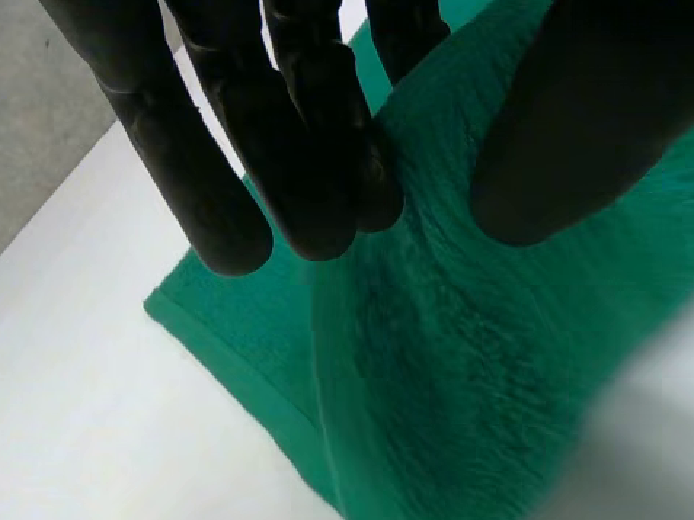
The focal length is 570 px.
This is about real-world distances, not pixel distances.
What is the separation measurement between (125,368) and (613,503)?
0.292 metres

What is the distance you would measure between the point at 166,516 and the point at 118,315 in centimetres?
17.5

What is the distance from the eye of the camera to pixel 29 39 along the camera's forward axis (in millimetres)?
620

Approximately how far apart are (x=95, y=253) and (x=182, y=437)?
25.8 cm

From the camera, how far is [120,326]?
1.290 feet

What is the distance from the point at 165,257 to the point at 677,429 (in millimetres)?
341

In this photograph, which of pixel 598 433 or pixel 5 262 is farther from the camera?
pixel 5 262

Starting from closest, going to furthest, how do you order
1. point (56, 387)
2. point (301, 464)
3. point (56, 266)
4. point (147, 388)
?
1. point (301, 464)
2. point (147, 388)
3. point (56, 387)
4. point (56, 266)

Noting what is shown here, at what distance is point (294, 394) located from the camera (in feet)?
0.845

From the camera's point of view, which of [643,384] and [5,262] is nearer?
[643,384]

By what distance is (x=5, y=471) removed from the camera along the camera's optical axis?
0.381m

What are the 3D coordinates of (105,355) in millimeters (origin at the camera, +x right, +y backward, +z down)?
(-158, -383, 63)

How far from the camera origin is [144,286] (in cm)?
40.2

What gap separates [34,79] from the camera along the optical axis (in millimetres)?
632

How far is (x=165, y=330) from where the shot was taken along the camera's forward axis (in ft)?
1.161

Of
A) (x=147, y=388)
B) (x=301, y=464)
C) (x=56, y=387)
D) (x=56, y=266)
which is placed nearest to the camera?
(x=301, y=464)

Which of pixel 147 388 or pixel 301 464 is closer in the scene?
pixel 301 464

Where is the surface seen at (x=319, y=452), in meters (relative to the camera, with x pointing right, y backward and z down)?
(-0.011, -0.231, 0.078)

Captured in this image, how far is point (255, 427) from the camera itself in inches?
10.31

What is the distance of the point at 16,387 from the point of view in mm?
441

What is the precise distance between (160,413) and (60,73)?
0.488m

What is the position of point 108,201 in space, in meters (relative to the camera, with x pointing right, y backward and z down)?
(-0.222, -0.547, -0.055)

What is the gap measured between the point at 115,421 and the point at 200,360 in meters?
0.067
